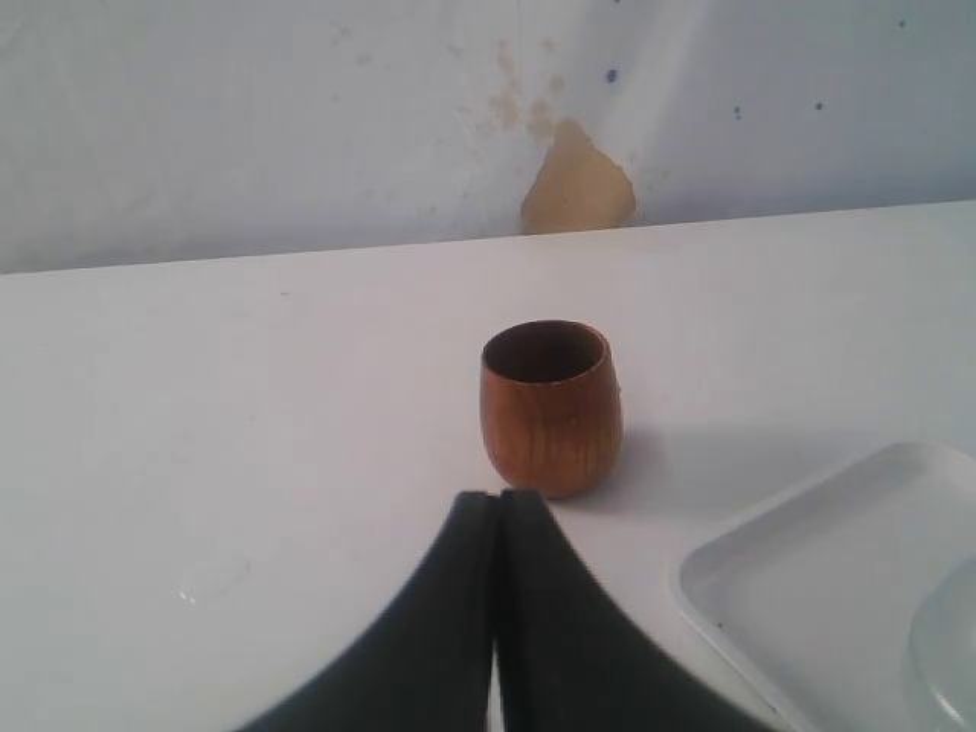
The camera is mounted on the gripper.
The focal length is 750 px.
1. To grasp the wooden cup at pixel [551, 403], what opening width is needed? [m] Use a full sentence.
The span of the wooden cup at pixel [551, 403] from edge to edge is 0.07 m.
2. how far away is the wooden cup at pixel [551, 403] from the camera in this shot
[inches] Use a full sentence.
The range from the camera to the wooden cup at pixel [551, 403] is 14 in.
